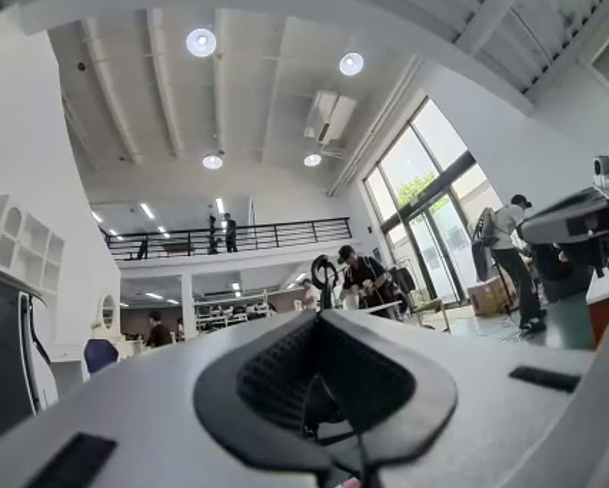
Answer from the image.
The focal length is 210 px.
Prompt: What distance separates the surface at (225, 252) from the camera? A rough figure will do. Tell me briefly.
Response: Approximately 6.3 m.

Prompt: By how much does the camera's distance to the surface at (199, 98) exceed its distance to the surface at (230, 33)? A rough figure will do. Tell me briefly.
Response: The surface at (199, 98) is farther by 1.4 m.

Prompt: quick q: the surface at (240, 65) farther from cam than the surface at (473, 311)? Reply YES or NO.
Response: YES

